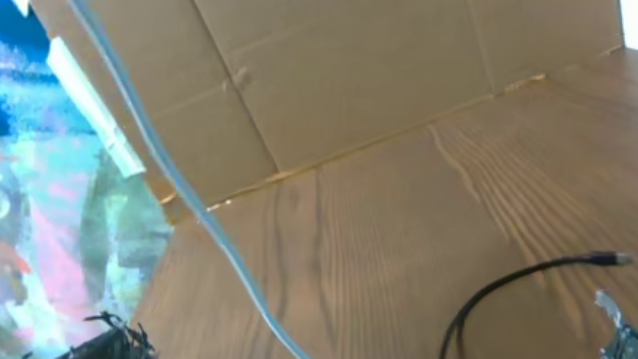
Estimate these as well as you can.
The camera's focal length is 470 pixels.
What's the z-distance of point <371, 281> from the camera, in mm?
Approximately 468 millimetres
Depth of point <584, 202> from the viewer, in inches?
Approximately 17.3 inches
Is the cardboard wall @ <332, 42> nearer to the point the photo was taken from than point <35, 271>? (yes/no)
Yes
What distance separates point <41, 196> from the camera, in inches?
Approximately 33.4 inches
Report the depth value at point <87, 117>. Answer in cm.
Approximately 80.6 centimetres
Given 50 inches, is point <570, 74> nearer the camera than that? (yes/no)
Yes
